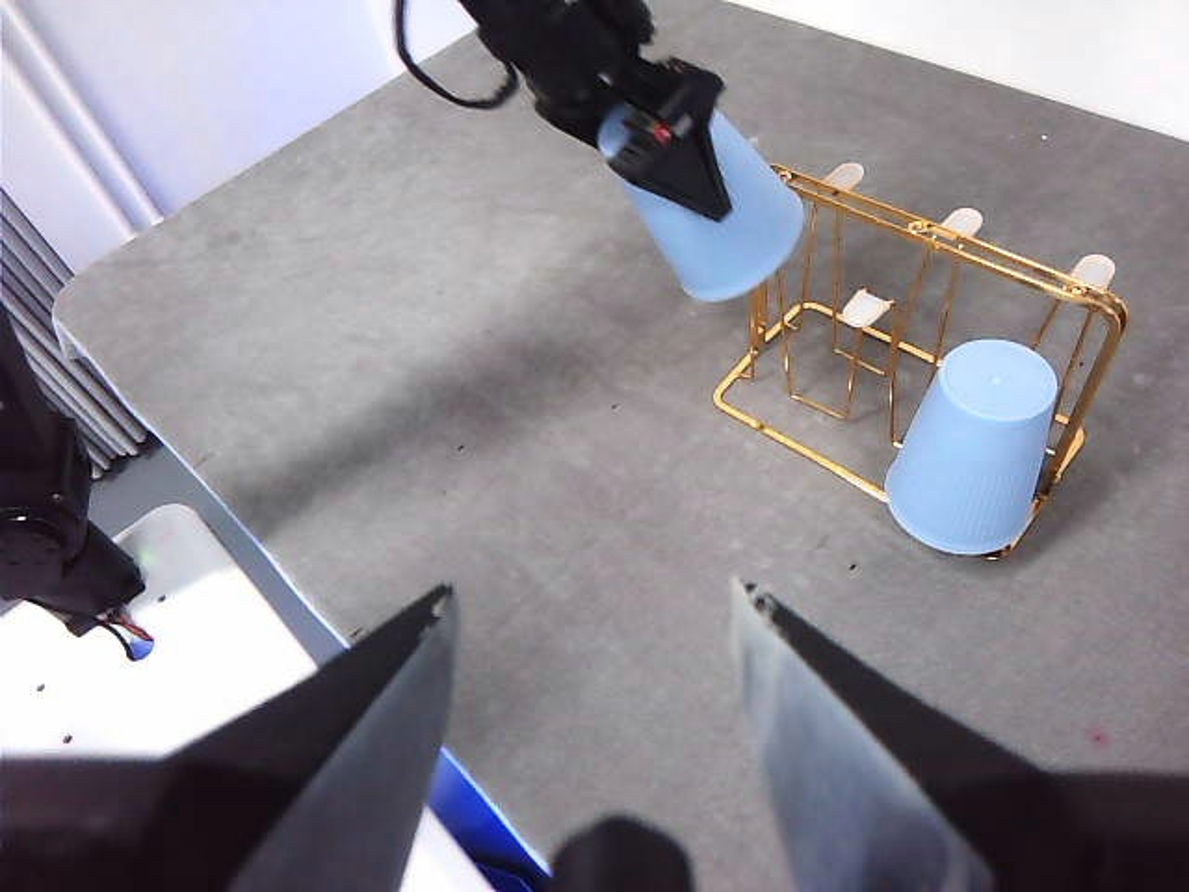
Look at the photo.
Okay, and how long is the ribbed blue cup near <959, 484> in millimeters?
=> 128mm
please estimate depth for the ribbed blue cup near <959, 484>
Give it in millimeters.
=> 452mm
